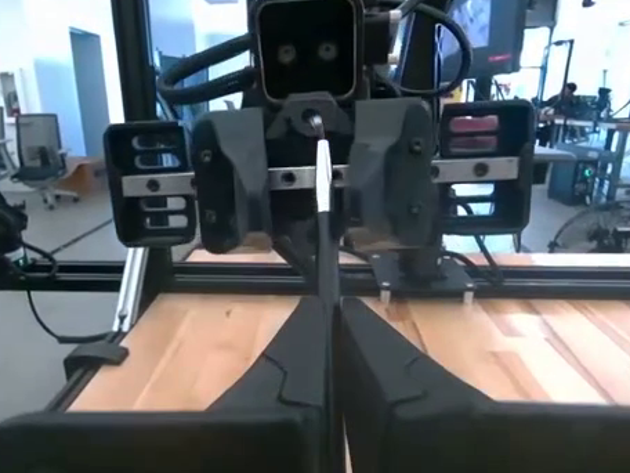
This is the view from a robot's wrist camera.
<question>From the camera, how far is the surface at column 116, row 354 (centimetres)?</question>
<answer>44.6 cm</answer>
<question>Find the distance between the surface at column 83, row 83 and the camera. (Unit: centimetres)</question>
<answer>471.9 cm</answer>
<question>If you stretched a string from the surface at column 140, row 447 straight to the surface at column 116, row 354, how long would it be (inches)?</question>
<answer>18.4 in</answer>
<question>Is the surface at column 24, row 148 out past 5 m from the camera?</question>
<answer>no</answer>
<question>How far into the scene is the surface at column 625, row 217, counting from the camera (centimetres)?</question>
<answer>279.3 cm</answer>
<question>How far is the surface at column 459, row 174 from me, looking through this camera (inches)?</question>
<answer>7.4 in</answer>
